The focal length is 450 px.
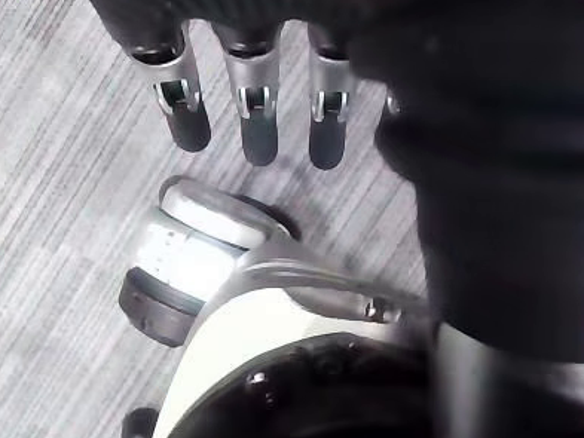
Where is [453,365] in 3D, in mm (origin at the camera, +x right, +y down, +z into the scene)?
(29, 26, 77)

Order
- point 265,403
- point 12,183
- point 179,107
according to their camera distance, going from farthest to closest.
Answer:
point 12,183
point 179,107
point 265,403

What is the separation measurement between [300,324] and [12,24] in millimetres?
644

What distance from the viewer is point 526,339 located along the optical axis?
6.9 centimetres

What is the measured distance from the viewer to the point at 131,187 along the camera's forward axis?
0.61m

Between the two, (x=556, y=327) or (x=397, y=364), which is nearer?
(x=556, y=327)

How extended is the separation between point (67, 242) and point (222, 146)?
0.801ft

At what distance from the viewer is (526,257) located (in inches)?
2.52

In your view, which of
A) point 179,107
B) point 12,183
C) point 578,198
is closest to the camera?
point 578,198

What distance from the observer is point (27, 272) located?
1.992 ft

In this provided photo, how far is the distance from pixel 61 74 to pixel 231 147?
23.0 centimetres

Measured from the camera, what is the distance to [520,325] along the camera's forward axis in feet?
0.22

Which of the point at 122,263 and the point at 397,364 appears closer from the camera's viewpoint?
the point at 397,364

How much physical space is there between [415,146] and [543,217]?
2.0 cm

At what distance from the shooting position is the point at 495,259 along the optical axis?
0.218 feet

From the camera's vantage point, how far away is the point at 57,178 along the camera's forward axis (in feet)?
2.00

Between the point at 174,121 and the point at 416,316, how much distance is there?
118mm

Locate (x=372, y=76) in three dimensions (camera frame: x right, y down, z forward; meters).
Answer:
(0.013, -0.022, 0.073)

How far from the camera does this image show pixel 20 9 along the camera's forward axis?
1.976ft

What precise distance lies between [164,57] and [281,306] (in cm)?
8.5

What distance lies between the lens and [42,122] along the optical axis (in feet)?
1.99

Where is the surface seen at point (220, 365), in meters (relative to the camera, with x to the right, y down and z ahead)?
(-0.022, 0.045, 0.135)

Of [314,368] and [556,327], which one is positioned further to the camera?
[314,368]
